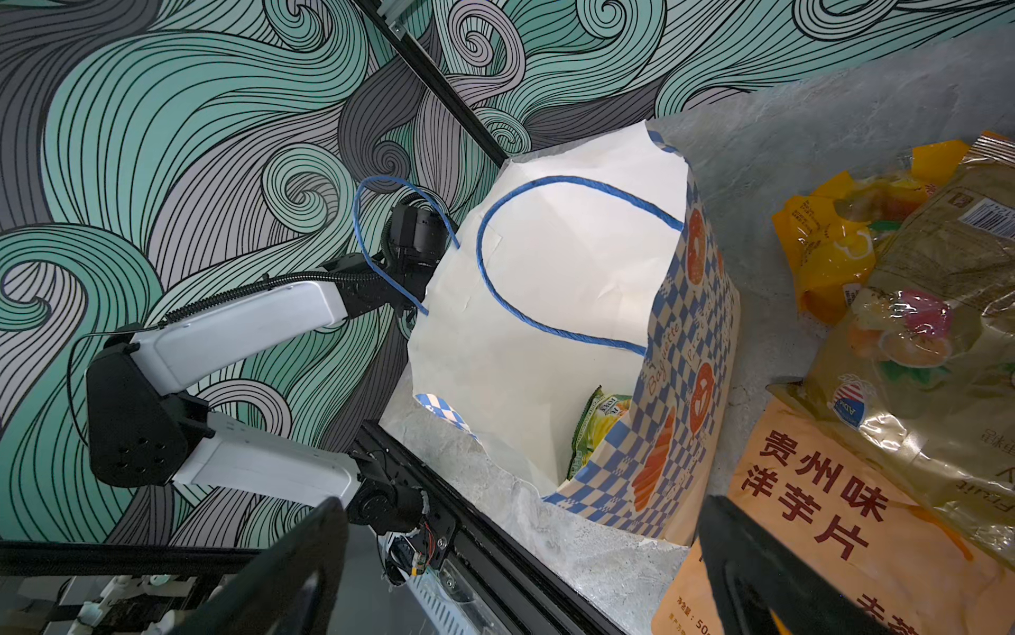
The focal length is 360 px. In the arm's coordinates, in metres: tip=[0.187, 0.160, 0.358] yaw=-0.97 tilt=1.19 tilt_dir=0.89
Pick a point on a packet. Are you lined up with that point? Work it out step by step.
Packet: pixel (907, 389)
Spot straight below the gripper: (745, 565)
Gap right in the image ≈ 0.153 m
Gap up in the image ≈ 0.094 m
Image right, in the arm's axes = (cos(yaw), sin(yaw)) = (cos(-0.97), sin(-0.97)) = (0.565, -0.825)
Image up, in the arm's axes = (-sin(yaw), cos(yaw)) = (0.825, 0.565)
Move = gap right × image right + gap up × image up = 0.153 × (0.565, -0.825) + 0.094 × (0.825, 0.565) = (0.164, -0.073) m
Goal = tip + move = (0.187, 0.160) + (0.164, -0.073) = (0.351, 0.087) m
Distance to move = √(0.164² + (-0.073)²) = 0.180 m
Lined up (within 0.02 m)? 0.180 ≥ 0.02, so no
